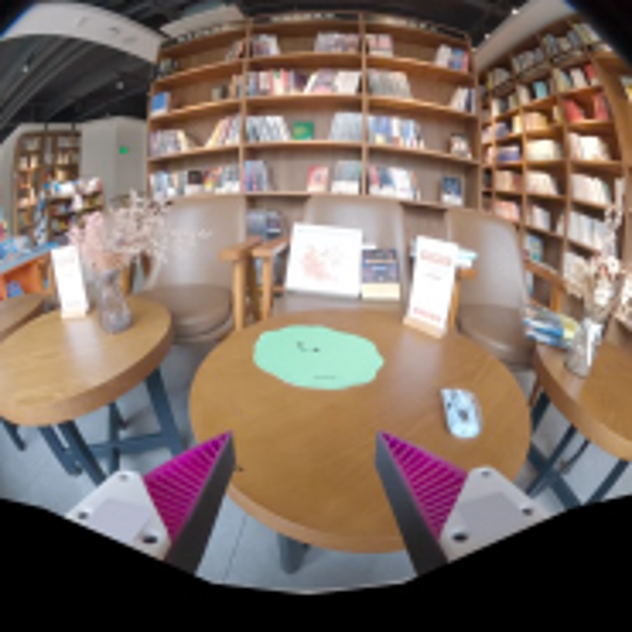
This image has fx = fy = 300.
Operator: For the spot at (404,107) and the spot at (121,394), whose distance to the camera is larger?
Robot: The spot at (404,107)
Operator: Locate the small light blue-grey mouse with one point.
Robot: (462,411)
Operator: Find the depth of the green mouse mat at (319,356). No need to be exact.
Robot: Approximately 0.56 m
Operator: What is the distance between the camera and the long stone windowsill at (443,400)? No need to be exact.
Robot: I don't see any long stone windowsill in this image.
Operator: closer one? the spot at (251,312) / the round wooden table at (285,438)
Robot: The round wooden table at (285,438)
